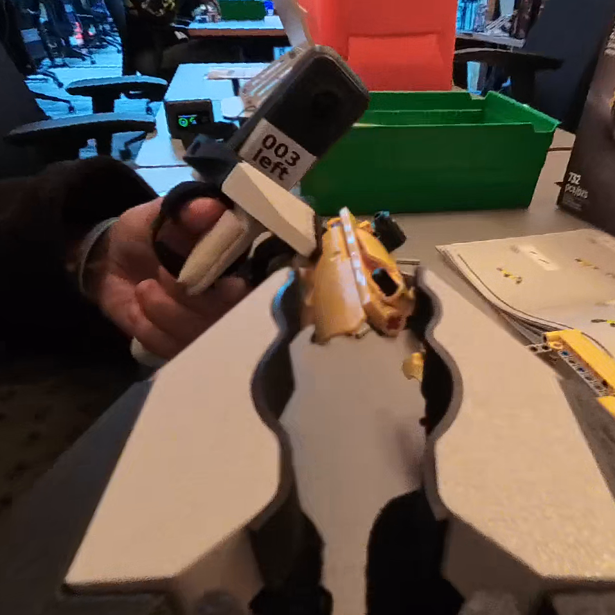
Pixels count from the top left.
The depth of the spot at pixel x=523, y=116 is 636 mm.
The spot at pixel x=138, y=406 and the green bin at x=427, y=146 differ in depth, and the closer of them is the spot at pixel x=138, y=406.
In camera coordinates, the spot at pixel x=528, y=371 has a depth of 91 mm.
Between the spot at pixel x=408, y=556 and the spot at pixel x=445, y=77, the more distant from the lens is the spot at pixel x=445, y=77.
As the crow flies, the spot at pixel x=288, y=203 to the green bin at x=427, y=146 is 415 mm.
The range offset of the spot at pixel x=132, y=250 beyond the spot at pixel x=288, y=203 is 107 mm.
